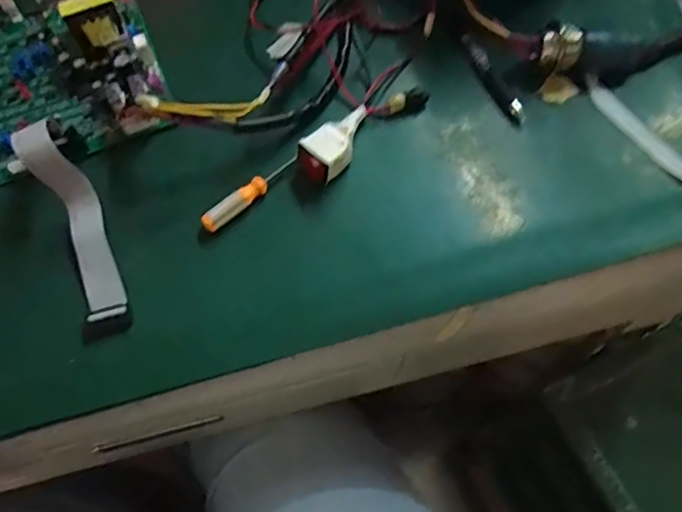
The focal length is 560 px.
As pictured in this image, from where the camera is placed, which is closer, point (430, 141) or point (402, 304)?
point (402, 304)

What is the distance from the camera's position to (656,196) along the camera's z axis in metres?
0.424

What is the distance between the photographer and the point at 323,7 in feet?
1.595

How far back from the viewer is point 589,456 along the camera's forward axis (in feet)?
1.742

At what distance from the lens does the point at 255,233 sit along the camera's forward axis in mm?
426

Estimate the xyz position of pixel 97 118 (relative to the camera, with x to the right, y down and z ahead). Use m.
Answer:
(-0.202, -0.114, 0.463)

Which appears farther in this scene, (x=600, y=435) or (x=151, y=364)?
(x=600, y=435)

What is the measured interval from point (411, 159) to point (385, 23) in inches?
5.51

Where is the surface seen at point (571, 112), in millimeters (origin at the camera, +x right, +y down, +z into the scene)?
(190, -119, 461)

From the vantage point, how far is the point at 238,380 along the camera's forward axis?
15.48 inches

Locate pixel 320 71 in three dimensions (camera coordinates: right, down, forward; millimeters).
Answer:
(-18, -165, 499)

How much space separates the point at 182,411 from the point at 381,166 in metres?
0.242

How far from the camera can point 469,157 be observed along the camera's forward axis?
17.70 inches

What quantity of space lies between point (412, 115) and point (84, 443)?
0.361m

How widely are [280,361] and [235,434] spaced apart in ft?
0.524

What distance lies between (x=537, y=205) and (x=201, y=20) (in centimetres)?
43.0

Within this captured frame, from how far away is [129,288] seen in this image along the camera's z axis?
0.400m

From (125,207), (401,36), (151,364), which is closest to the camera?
(151,364)

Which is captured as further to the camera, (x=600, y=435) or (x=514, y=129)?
(x=600, y=435)

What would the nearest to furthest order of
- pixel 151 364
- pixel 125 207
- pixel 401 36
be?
1. pixel 151 364
2. pixel 125 207
3. pixel 401 36

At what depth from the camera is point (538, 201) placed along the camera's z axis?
0.434 meters

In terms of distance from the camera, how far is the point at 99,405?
375mm

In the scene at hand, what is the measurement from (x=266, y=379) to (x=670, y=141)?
1.206 ft
